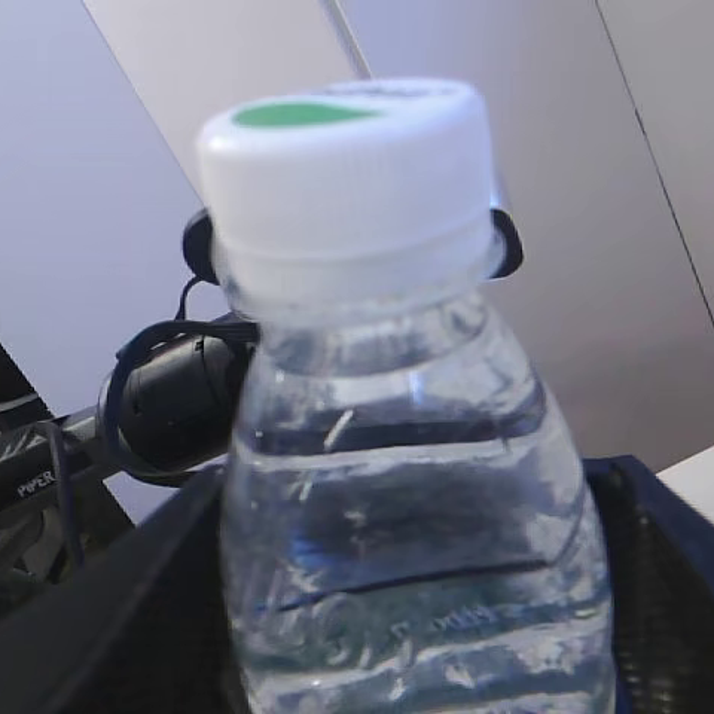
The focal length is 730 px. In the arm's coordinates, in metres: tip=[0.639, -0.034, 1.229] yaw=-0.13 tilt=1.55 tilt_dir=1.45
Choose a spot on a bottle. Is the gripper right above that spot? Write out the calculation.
Bottle: pixel (415, 557)
Spot straight below the gripper: (413, 482)
Gap right in the image ≈ 0.002 m
Gap up in the image ≈ -0.024 m
Image right, in the arm's axes = (cos(yaw), sin(yaw)) = (cos(-0.13), sin(-0.13)) = (0.992, -0.130)
Image up, in the arm's axes = (-sin(yaw), cos(yaw)) = (0.130, 0.992)
Move = gap right × image right + gap up × image up = 0.002 × (0.992, -0.130) + (-0.024) × (0.130, 0.992) = (-0.001, -0.024) m
Target = tip + move = (0.639, -0.034) + (-0.001, -0.024) = (0.638, -0.058) m
Length of the move = √((-0.001)² + (-0.024)²) = 0.024 m
Lined up (within 0.02 m)? 0.024 ≥ 0.02, so no
